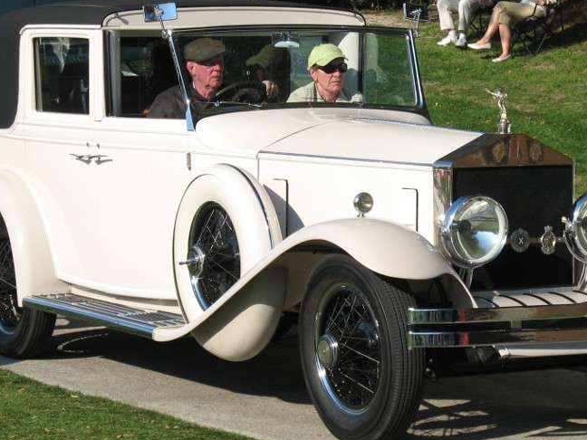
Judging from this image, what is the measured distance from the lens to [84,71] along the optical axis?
1289cm

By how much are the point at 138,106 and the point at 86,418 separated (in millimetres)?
2365

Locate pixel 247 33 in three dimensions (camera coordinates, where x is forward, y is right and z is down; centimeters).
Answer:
(1232, -24, -98)

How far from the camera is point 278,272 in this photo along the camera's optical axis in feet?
35.7

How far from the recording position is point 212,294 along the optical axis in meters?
11.4

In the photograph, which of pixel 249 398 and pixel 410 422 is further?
pixel 249 398

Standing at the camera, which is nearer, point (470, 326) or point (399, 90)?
point (470, 326)

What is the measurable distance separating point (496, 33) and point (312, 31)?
2158 cm

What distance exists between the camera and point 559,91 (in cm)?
2943

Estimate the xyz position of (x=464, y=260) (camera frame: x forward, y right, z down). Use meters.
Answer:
(10.13, 0.74, 0.17)

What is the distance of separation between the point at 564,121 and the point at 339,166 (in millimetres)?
16398

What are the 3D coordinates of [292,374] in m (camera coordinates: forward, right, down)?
(13.02, -0.01, 0.86)

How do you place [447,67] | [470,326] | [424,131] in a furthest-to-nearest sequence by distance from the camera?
[447,67], [424,131], [470,326]

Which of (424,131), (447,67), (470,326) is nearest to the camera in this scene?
(470,326)

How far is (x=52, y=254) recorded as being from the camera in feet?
43.4

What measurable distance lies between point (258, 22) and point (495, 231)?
2.85 meters

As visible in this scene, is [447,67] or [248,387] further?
[447,67]

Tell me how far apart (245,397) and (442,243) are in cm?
217

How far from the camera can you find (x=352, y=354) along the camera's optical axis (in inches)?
403

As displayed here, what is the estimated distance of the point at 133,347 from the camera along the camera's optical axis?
14352mm

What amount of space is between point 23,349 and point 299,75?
7.70 ft

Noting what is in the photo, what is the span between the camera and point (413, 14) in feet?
45.1

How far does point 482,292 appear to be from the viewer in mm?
10536
